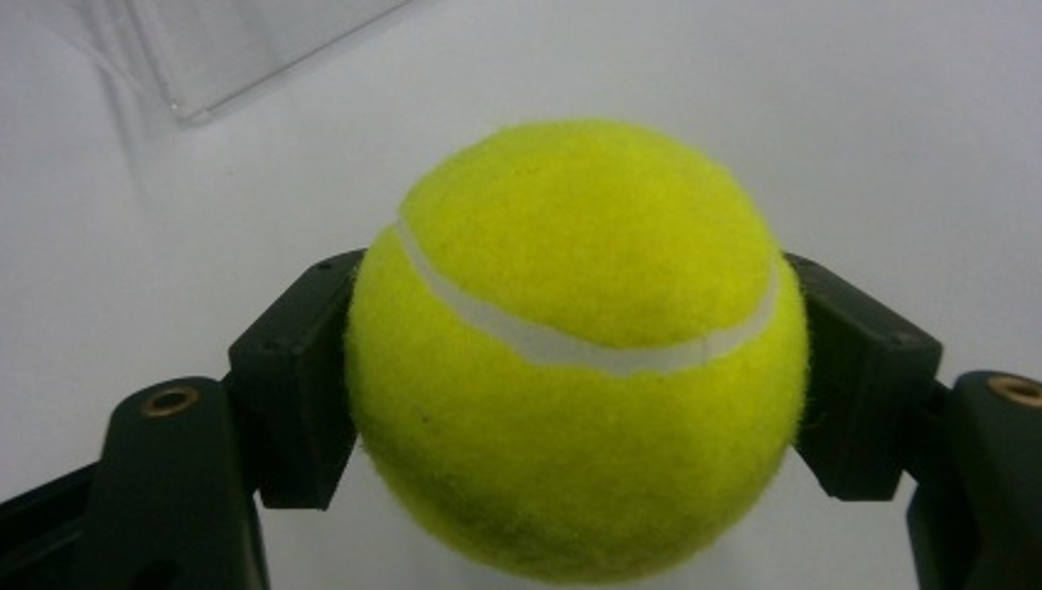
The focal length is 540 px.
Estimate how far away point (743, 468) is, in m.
0.065
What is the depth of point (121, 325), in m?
0.197
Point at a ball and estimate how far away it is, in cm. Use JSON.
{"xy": [576, 338], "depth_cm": 6.1}
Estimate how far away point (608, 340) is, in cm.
6.1
